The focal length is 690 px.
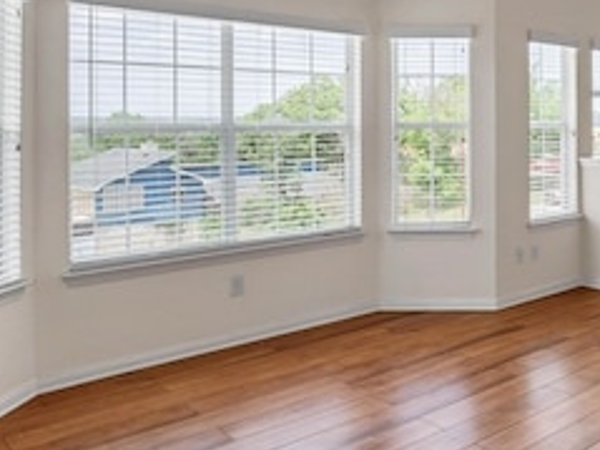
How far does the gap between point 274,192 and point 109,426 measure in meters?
1.68

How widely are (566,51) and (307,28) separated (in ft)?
7.30

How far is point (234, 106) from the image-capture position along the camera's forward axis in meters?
4.60

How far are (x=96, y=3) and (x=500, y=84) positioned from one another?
2658 mm

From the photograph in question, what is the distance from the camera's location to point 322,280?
502cm

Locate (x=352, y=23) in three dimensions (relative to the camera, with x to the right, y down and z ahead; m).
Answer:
(0.37, -1.42, 4.80)

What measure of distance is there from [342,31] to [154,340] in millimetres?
2265

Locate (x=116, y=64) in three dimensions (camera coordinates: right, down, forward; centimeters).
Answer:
(-100, -95, 425)

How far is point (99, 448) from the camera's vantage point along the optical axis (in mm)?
3542

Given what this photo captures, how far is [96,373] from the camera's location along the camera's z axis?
442 cm

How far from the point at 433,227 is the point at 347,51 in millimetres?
1424

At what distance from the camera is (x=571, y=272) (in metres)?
5.51

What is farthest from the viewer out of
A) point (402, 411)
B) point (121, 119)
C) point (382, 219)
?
point (382, 219)

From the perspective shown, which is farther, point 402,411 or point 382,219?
point 382,219

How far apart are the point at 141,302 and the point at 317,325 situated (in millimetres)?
1165

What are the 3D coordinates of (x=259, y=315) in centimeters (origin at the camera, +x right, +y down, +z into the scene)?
(-20, 55, 483)

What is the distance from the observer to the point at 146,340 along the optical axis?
14.8ft

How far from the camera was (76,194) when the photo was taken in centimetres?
427

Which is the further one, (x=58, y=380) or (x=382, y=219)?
(x=382, y=219)

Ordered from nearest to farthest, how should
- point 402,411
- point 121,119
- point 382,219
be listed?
point 402,411 < point 121,119 < point 382,219

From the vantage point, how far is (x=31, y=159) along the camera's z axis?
4135mm

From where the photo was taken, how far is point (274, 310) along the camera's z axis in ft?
16.0
